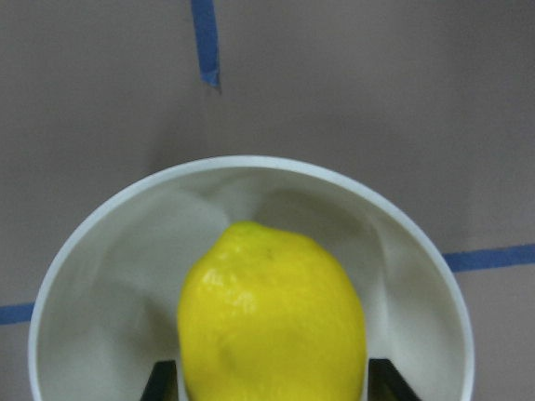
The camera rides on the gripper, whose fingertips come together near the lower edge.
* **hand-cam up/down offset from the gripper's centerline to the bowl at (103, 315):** Up 2 cm.
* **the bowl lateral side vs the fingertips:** Left.
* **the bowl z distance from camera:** 18 cm.
